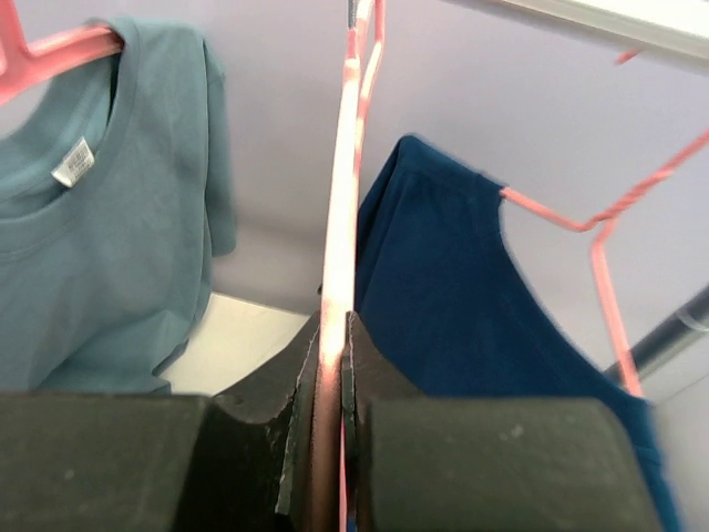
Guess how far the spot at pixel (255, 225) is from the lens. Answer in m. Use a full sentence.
Looking through the camera, the spot at pixel (255, 225) is about 0.568 m away.
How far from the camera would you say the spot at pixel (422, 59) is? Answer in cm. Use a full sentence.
The distance from the camera to the spot at pixel (422, 59) is 39.1 cm.
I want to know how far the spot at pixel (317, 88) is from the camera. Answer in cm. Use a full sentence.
The spot at pixel (317, 88) appears at a camera distance of 42.3 cm.
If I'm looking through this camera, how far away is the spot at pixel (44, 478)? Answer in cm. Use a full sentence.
The range from the camera to the spot at pixel (44, 478) is 2.9 cm.
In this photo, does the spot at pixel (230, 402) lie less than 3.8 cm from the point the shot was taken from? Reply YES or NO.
NO
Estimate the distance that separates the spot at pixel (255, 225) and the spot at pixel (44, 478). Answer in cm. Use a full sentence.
A straight line from the spot at pixel (255, 225) to the spot at pixel (44, 478) would be 55.4 cm long.
